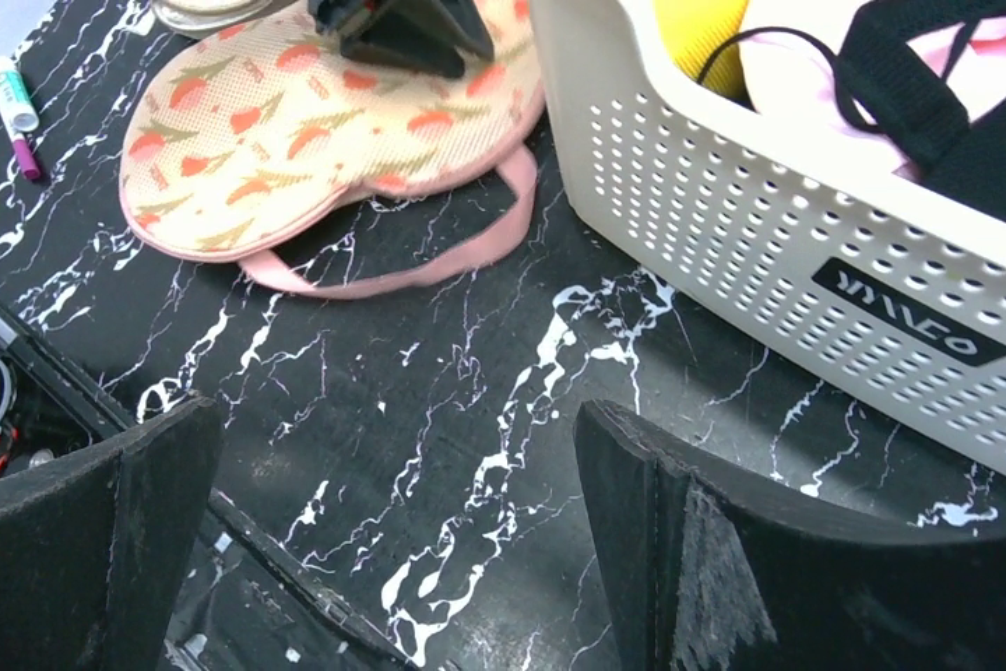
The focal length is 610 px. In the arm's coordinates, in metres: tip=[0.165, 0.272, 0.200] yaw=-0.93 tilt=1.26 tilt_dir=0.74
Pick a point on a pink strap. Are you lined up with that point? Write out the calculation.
Pink strap: pixel (475, 252)
Spot straight below the gripper: (514, 495)
Offset right in the picture ≈ -0.014 m
Offset up in the picture ≈ 0.142 m
Picture right, in the arm's axes = (cos(yaw), sin(yaw)) = (cos(-0.93), sin(-0.93)) = (0.598, -0.802)
Picture up, in the arm's axes = (-sin(yaw), cos(yaw)) = (0.802, 0.598)
Move = offset right × picture right + offset up × picture up = -0.014 × (0.598, -0.802) + 0.142 × (0.802, 0.598) = (0.106, 0.096) m
Target = tip + move = (0.165, 0.272) + (0.106, 0.096) = (0.271, 0.368) m
Distance to move = √(0.106² + 0.096²) = 0.143 m
Lined up (within 0.02 m)? 0.143 ≥ 0.02, so no
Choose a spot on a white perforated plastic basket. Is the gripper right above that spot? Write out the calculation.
White perforated plastic basket: pixel (850, 266)
Spot straight below the gripper: (514, 495)
Offset right in the picture ≈ 0.133 m
Offset up in the picture ≈ 0.055 m
Picture right, in the arm's axes = (cos(yaw), sin(yaw)) = (cos(-0.93), sin(-0.93)) = (0.598, -0.802)
Picture up, in the arm's axes = (-sin(yaw), cos(yaw)) = (0.802, 0.598)
Move = offset right × picture right + offset up × picture up = 0.133 × (0.598, -0.802) + 0.055 × (0.802, 0.598) = (0.124, -0.074) m
Target = tip + move = (0.165, 0.272) + (0.124, -0.074) = (0.289, 0.198) m
Distance to move = √(0.124² + (-0.074)²) = 0.144 m
Lined up (within 0.02 m)? 0.144 ≥ 0.02, so no
